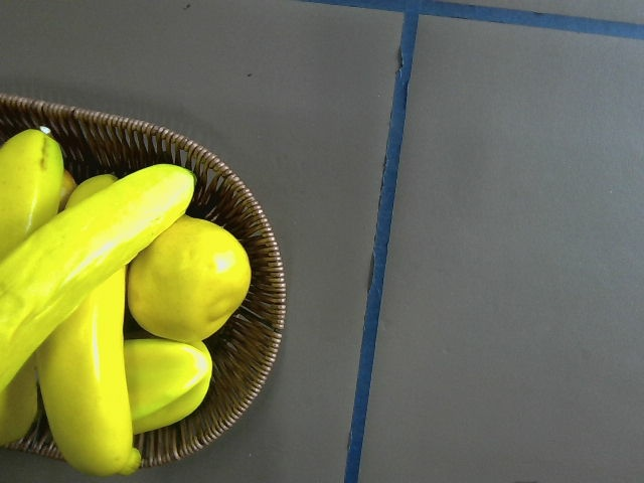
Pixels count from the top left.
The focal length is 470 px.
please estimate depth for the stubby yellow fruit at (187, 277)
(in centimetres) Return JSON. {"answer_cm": 26.9}
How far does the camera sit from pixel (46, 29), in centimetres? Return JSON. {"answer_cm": 33.6}
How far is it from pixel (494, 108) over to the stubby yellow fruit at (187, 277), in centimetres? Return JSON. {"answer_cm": 24.0}
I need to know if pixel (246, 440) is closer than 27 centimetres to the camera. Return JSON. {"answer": false}
